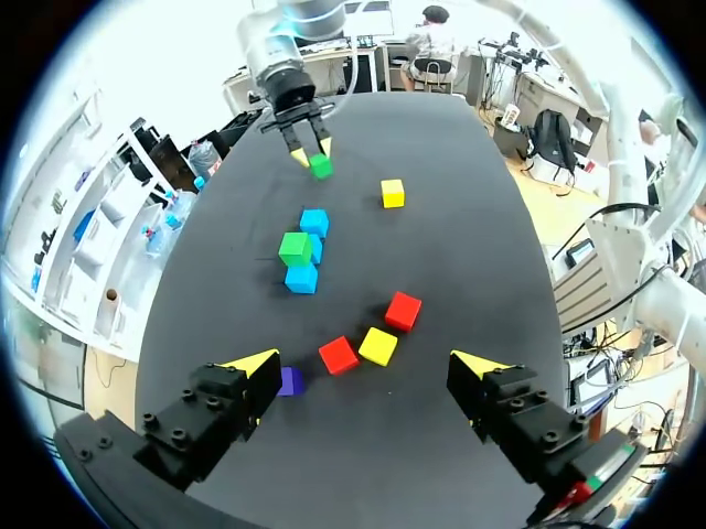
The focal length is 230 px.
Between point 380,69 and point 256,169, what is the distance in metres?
2.36

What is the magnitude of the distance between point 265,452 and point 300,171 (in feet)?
1.53

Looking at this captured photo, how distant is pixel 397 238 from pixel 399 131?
302mm

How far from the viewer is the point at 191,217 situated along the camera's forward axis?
401 mm

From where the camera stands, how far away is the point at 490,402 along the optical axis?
61 mm

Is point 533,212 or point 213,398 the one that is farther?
point 533,212

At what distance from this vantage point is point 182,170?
1.47 m

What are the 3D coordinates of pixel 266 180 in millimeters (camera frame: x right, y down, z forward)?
(-197, -181, 416)

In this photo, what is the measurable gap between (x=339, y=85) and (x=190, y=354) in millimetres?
3293

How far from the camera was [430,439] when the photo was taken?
7.58 inches

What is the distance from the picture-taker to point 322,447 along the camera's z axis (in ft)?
0.65

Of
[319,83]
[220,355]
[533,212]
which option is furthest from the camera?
[319,83]

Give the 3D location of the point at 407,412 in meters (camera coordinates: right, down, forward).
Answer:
(0.047, 0.153, 0.211)

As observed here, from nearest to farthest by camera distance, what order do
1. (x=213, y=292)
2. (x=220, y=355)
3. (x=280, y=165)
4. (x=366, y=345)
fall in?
(x=366, y=345)
(x=220, y=355)
(x=213, y=292)
(x=280, y=165)

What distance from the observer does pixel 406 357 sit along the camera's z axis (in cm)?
24.0

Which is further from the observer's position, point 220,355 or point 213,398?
point 220,355

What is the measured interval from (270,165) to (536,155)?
5.889 ft

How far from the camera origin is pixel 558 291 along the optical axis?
0.51 m

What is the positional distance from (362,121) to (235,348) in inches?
21.53

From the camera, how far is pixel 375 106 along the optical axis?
53.3cm

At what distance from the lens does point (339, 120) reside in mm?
505

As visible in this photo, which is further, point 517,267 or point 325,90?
point 325,90

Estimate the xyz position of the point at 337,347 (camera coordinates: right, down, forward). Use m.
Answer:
(-0.027, 0.079, 0.225)
